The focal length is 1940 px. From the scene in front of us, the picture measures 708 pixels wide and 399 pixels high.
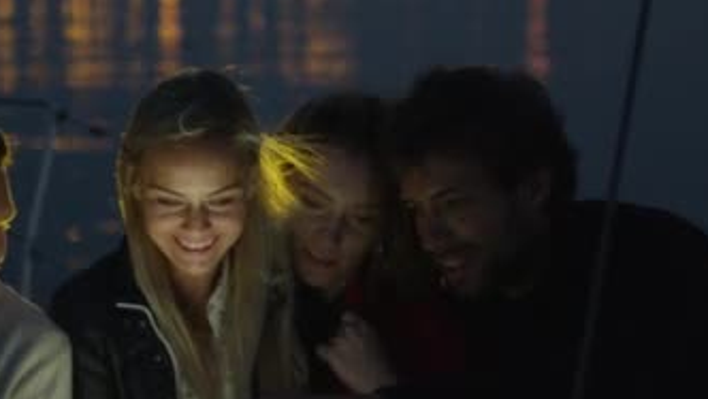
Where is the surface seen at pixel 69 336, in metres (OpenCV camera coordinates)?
(-0.44, 0.21, 2.96)

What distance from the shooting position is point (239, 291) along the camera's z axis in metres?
3.14

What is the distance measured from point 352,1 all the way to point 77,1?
28.8 ft

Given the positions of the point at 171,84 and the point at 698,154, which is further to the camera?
the point at 698,154

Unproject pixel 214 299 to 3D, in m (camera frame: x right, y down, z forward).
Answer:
(-0.23, 0.16, 3.15)

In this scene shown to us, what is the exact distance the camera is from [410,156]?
313 cm

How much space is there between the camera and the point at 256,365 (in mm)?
3163

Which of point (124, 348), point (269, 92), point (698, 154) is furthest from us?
point (269, 92)

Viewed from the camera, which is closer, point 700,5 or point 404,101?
point 404,101

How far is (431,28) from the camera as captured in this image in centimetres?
4626

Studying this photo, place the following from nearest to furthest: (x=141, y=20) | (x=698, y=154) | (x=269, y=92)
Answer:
(x=698, y=154)
(x=269, y=92)
(x=141, y=20)

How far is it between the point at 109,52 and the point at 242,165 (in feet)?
119

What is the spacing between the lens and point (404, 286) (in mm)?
3270

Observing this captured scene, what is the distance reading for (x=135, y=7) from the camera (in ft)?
186

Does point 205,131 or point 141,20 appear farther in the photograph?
point 141,20

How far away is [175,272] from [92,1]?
58.9 metres

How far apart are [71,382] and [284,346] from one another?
0.43 meters

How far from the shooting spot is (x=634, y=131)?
84.9 feet

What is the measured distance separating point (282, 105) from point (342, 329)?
25.0 metres

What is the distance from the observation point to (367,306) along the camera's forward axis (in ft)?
10.8

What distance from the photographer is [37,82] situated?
109 ft

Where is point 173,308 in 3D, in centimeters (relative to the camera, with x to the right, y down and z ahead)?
(-28, 17, 305)

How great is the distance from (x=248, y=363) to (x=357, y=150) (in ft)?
1.47
